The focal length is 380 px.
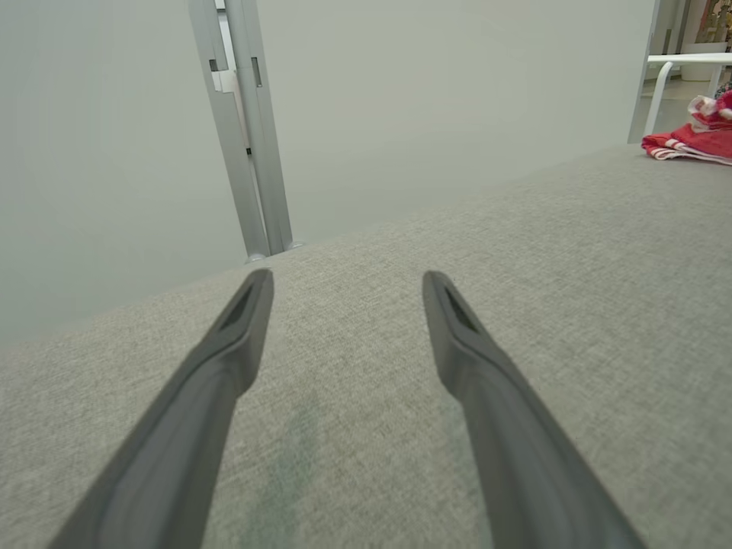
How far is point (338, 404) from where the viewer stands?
124mm

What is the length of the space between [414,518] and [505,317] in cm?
9.1

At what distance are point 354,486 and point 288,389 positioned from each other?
43 mm

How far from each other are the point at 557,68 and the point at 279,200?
2.090ft

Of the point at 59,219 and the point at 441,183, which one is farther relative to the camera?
the point at 441,183

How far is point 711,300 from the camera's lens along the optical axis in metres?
0.163

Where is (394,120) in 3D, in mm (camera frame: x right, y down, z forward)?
(46, -249, 600)

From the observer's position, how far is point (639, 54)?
886mm

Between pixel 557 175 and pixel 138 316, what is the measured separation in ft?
1.193

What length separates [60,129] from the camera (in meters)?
0.367

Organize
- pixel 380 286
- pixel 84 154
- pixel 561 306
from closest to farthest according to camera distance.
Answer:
pixel 561 306 → pixel 380 286 → pixel 84 154

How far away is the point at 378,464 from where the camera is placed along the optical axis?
0.105 metres

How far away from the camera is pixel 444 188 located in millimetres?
715

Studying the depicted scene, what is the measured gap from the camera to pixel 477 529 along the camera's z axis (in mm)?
90

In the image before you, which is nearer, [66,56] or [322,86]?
[66,56]

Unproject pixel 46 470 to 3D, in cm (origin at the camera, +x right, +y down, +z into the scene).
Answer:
(-9.9, 6.2, 10.5)

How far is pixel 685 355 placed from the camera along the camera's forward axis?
0.135 m

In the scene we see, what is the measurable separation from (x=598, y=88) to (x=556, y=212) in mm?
802

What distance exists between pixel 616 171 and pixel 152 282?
0.546m

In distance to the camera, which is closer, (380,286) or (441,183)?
(380,286)

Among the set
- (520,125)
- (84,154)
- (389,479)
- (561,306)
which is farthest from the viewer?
(520,125)

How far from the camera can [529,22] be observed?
0.679m

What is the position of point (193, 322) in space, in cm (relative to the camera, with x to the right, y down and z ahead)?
(-8.4, 2.4, 17.5)
